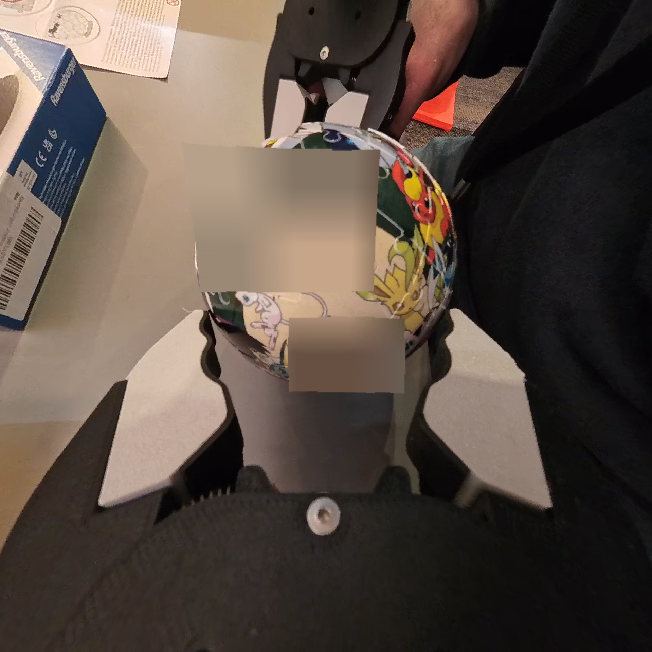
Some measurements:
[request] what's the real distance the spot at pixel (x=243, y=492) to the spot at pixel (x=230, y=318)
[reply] 0.062 m.
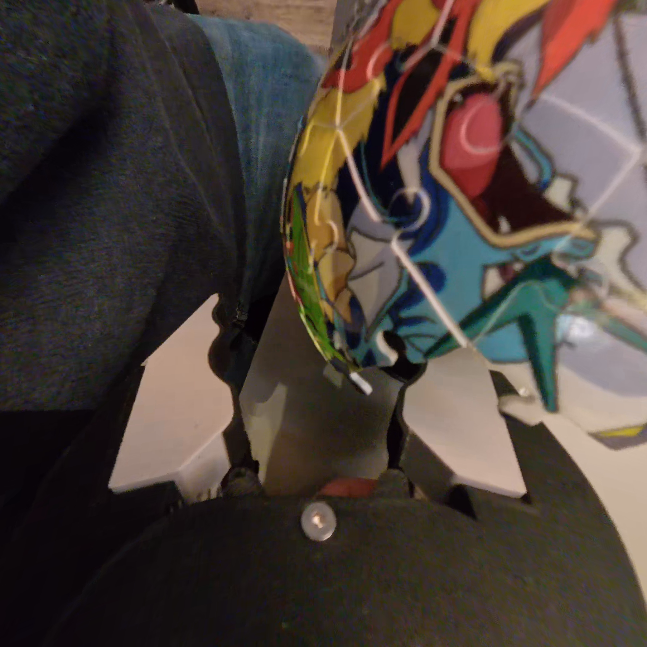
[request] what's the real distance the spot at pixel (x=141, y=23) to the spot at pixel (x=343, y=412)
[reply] 0.194 m.
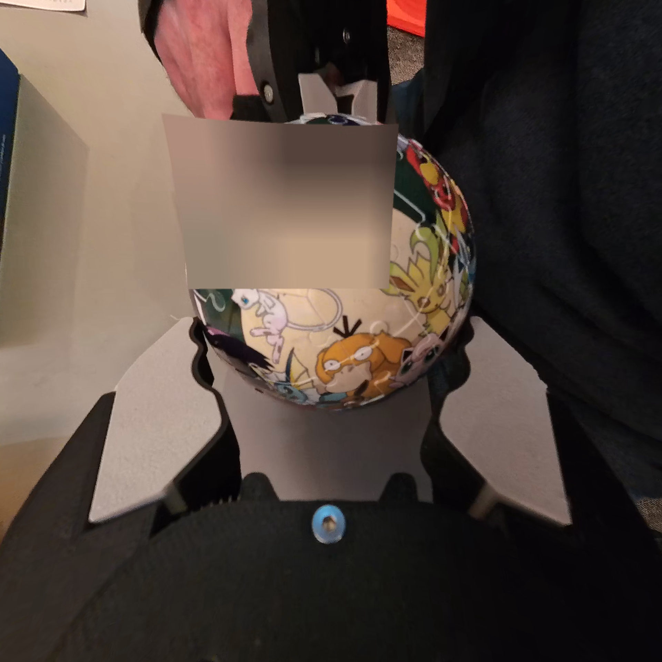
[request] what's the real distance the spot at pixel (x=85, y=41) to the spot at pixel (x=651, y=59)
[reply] 0.327 m.
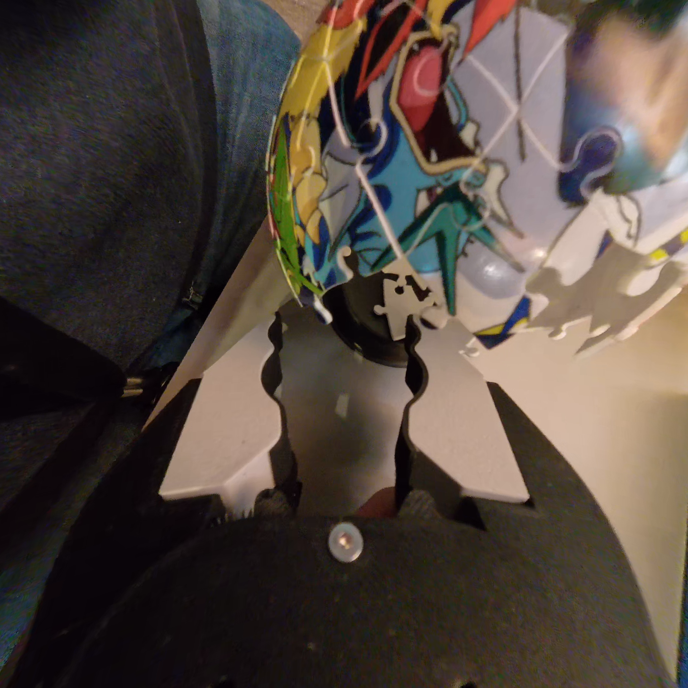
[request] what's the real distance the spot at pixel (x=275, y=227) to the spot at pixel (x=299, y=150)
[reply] 0.024 m.
